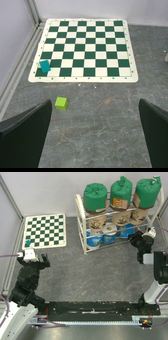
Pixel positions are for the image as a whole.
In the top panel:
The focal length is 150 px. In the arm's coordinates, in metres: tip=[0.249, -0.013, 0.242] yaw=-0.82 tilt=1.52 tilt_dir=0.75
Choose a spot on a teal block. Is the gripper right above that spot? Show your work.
Teal block: at (45, 66)
Where the gripper would land: (96, 155)
Offset right in the picture: about -0.157 m
Offset up in the picture: about 0.251 m
Picture right, in the arm's axes = (cos(yaw), sin(yaw)) = (cos(-0.82), sin(-0.82)) = (0.682, -0.731)
Picture up, in the arm's axes = (-sin(yaw), cos(yaw)) = (0.731, 0.682)
Move = offset right * picture right + offset up * picture up = -0.157 * (0.682, -0.731) + 0.251 * (0.731, 0.682) = (0.076, 0.286) m
Target = tip + move = (0.249, -0.013) + (0.076, 0.286) = (0.325, 0.273) m
Distance to move = sqrt(0.076^2 + 0.286^2) = 0.296 m
Lined up (within 0.02 m)? 0.296 >= 0.02, so no
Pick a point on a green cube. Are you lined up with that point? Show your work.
Green cube: at (61, 103)
Where the gripper would land: (96, 155)
Offset right in the picture: about -0.089 m
Offset up in the picture: about 0.120 m
Picture right, in the arm's axes = (cos(yaw), sin(yaw)) = (cos(-0.82), sin(-0.82)) = (0.682, -0.731)
Picture up, in the arm's axes = (-sin(yaw), cos(yaw)) = (0.731, 0.682)
Move = offset right * picture right + offset up * picture up = -0.089 * (0.682, -0.731) + 0.120 * (0.731, 0.682) = (0.027, 0.147) m
Target = tip + move = (0.249, -0.013) + (0.027, 0.147) = (0.276, 0.134) m
Distance to move = sqrt(0.027^2 + 0.147^2) = 0.149 m
Lined up (within 0.02 m)? 0.149 >= 0.02, so no
